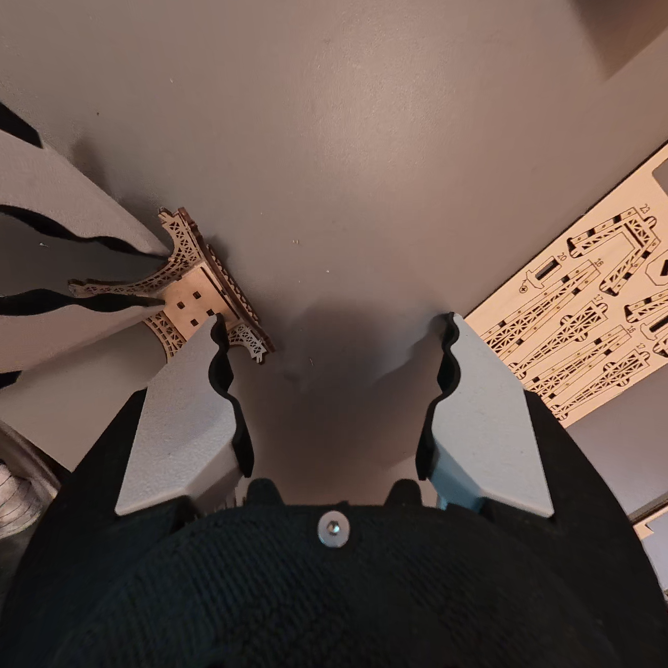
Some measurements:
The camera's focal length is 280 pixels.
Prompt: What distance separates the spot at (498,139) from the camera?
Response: 12.1 cm

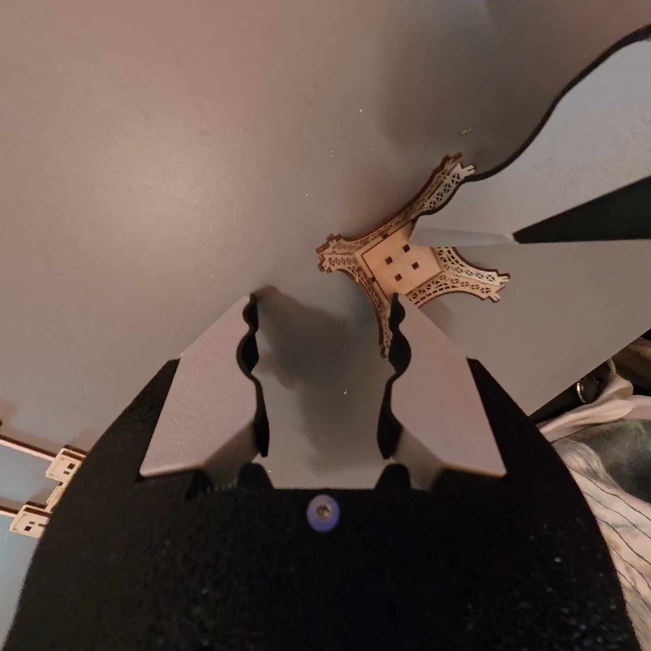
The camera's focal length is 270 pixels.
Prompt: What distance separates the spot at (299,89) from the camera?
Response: 11.8 cm

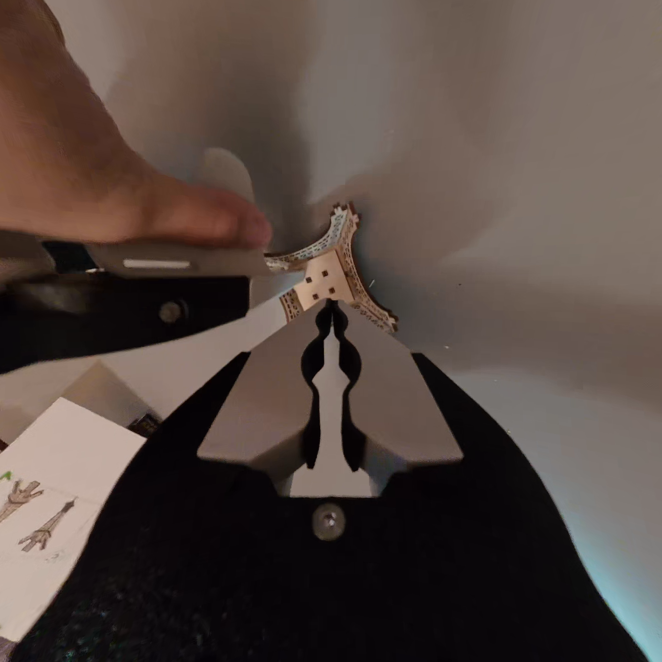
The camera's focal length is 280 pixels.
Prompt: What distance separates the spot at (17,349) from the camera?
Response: 5.3 cm

